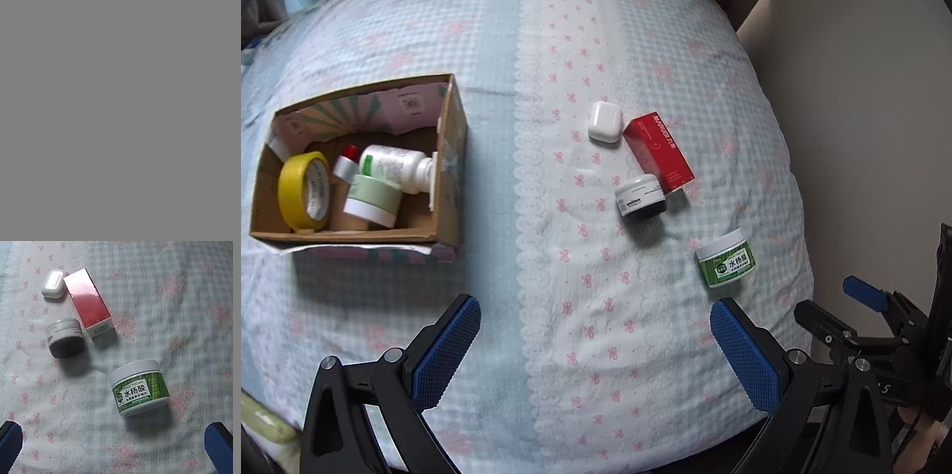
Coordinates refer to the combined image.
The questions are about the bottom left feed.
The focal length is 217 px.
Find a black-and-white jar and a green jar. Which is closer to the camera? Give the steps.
Black-and-white jar: pixel (65, 337), depth ~ 29.3 cm
Green jar: pixel (140, 392), depth ~ 24.7 cm
Comparison: 24.7 < 29.3
Closer to the camera: green jar
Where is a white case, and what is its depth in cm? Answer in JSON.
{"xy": [53, 284], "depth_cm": 35.1}
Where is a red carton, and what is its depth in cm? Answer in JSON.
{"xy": [89, 303], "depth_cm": 31.2}
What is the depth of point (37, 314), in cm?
35.8
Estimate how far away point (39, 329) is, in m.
0.351
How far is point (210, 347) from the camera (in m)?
0.316
